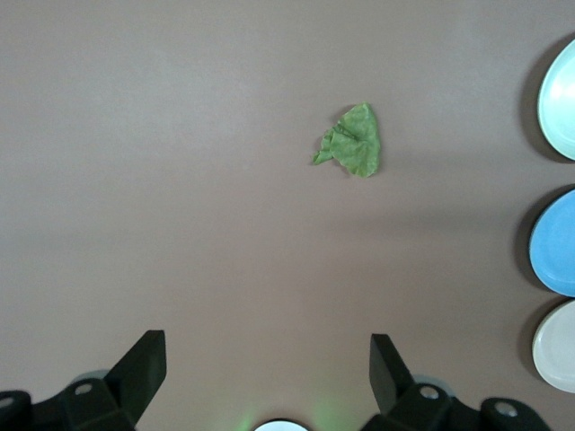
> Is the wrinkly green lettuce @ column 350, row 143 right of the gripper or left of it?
Right.
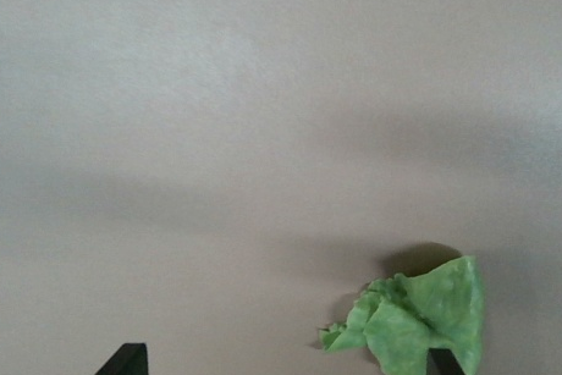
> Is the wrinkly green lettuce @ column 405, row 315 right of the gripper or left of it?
Right.
